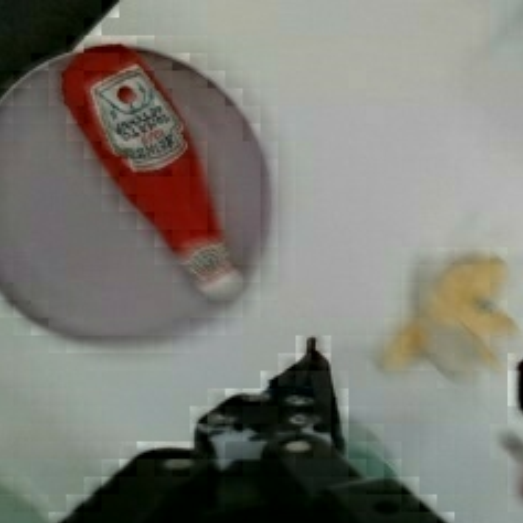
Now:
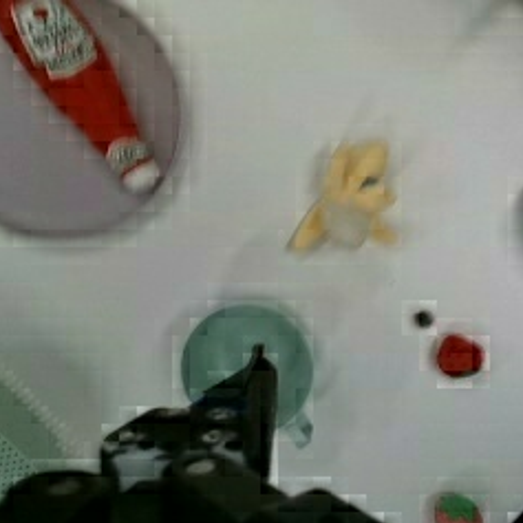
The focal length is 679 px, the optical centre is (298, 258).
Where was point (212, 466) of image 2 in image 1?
on the gripper
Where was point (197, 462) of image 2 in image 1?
on the gripper
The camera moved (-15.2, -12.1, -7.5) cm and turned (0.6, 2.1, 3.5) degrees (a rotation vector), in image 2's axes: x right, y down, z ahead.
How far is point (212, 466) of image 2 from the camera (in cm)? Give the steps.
In image 1: it moves with the camera, so can't triangulate
Depth ~ 10.3 cm
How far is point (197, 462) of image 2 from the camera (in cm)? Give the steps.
In image 1: it moves with the camera, so can't triangulate
Depth ~ 10.4 cm
